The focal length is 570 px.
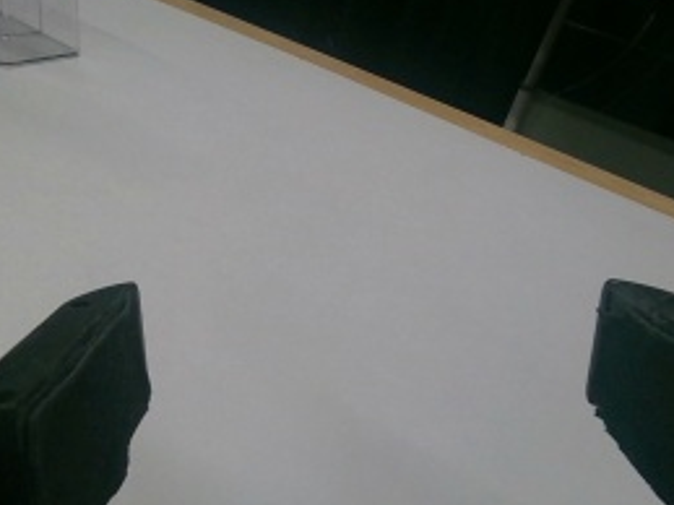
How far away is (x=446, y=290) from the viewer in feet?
0.87

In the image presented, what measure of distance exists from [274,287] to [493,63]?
5.266 feet

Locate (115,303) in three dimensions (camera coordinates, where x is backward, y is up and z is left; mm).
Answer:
(-86, -8, 34)

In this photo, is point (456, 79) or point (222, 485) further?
point (456, 79)

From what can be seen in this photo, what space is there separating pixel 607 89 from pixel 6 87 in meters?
1.59

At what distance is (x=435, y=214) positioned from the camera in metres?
0.32

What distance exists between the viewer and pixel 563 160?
0.49 meters

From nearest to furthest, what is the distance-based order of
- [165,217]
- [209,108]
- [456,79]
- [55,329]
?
1. [55,329]
2. [165,217]
3. [209,108]
4. [456,79]

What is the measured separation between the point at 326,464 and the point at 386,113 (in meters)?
0.31

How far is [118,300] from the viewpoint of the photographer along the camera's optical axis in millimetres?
87

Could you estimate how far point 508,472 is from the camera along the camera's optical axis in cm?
18.8

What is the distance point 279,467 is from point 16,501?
11.6cm

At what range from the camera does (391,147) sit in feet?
1.25

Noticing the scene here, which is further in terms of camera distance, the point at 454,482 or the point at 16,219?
the point at 16,219

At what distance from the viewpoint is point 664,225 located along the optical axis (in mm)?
381

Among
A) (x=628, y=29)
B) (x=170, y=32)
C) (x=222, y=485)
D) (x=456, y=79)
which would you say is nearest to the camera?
(x=222, y=485)

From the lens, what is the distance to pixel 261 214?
0.917 ft

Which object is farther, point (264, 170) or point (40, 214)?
point (264, 170)

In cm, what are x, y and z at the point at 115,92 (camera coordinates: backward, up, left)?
(-35.2, 10.0, 13.8)

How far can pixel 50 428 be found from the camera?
6.3 cm

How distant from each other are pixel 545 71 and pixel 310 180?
150.1 centimetres

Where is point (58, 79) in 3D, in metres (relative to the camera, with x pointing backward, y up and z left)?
(-0.348, 0.107, 0.173)

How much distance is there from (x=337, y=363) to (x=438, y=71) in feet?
5.52
